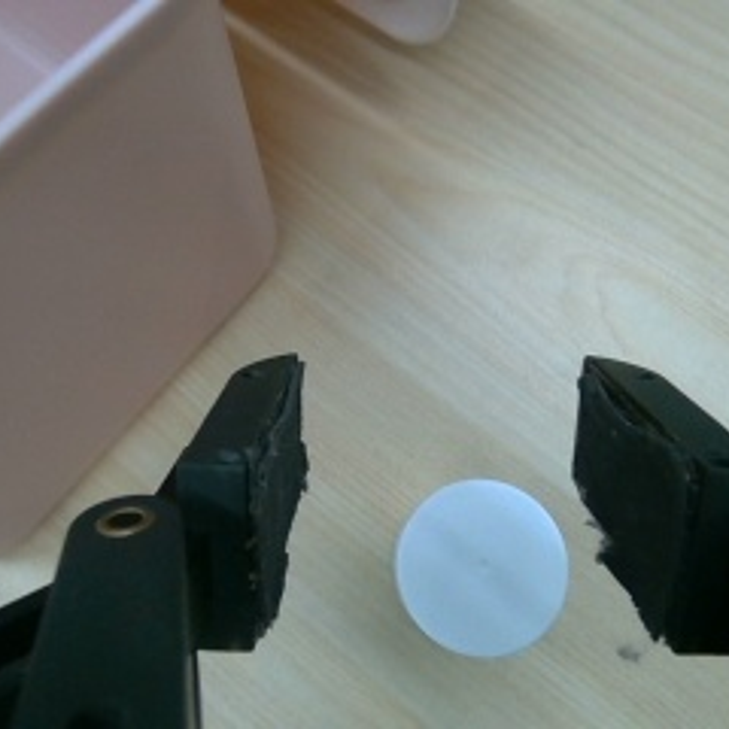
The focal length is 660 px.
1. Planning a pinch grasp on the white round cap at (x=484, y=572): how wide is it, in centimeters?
3.9 cm.
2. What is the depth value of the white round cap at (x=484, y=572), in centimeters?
15.1 cm.
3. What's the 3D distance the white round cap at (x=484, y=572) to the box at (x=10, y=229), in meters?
0.119 m.
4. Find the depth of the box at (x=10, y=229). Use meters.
0.112 m.
